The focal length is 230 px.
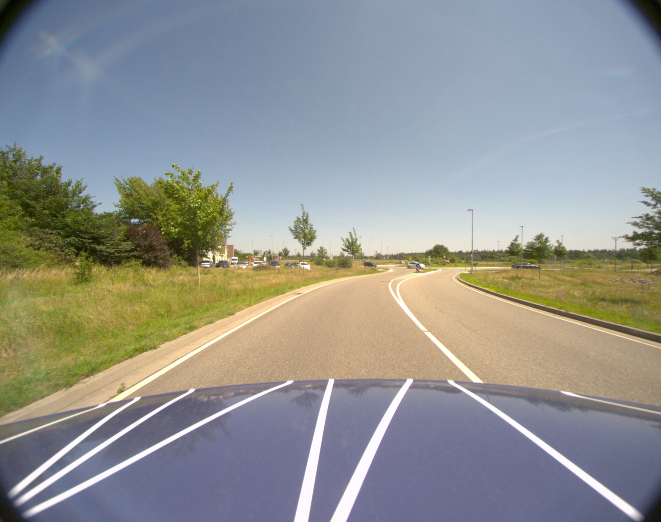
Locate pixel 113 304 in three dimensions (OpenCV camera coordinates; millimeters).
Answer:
(-5855, 1100, 6235)

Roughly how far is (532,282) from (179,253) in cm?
4036

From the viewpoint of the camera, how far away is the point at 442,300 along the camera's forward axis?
10.7m

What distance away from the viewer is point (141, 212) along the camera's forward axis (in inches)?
1193

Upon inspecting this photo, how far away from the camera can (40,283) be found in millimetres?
9620

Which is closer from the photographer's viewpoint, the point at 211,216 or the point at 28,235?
the point at 211,216

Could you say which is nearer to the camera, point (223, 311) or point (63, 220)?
point (223, 311)

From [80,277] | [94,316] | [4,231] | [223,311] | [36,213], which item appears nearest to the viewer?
[94,316]

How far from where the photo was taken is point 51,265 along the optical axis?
13.5 m

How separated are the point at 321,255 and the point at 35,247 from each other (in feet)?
184

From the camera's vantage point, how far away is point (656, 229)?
421 inches

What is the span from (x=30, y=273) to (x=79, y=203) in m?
9.31

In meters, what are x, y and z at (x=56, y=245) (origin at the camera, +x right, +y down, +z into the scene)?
(-17.86, -1.15, 15.08)

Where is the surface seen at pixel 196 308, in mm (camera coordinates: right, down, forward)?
(-4467, 1491, 7679)

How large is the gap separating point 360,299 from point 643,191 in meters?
14.8

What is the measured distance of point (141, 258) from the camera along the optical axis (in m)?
21.2

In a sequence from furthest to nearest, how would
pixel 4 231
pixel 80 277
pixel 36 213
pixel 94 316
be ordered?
pixel 36 213, pixel 4 231, pixel 80 277, pixel 94 316

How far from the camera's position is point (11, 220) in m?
14.1

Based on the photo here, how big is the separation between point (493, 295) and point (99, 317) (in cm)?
1577

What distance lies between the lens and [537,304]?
9.40 meters

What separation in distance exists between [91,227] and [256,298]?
15831mm

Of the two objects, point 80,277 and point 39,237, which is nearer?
point 80,277

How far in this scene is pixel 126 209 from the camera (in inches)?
1128
